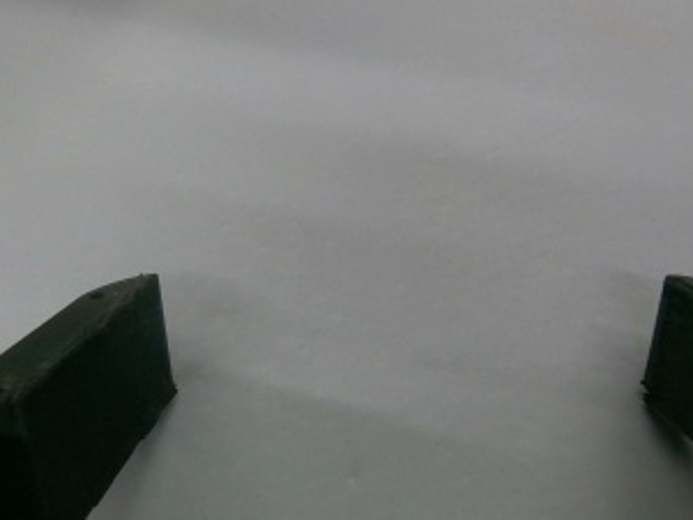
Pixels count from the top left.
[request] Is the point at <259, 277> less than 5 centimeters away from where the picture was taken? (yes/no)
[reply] No.
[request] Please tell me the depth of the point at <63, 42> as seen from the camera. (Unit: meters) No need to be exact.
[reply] 0.15 meters.
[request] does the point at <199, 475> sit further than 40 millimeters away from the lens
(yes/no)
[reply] Yes.
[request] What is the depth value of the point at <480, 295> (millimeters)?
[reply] 110 millimeters.
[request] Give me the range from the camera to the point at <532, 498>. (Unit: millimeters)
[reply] 91 millimeters.
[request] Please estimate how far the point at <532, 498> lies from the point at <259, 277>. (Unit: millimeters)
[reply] 72 millimeters.
